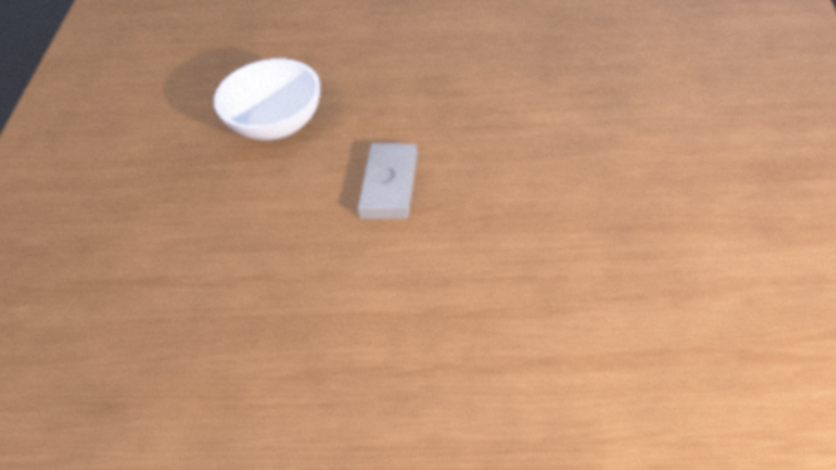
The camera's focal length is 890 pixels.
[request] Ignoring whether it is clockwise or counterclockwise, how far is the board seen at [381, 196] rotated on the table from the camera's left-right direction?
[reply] about 84°
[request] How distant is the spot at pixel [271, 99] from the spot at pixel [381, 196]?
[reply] about 19.2 cm
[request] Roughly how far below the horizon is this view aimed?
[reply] about 50°
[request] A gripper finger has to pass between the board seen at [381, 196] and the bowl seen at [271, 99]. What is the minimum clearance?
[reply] about 6.7 cm
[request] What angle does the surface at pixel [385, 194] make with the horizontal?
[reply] about 1°
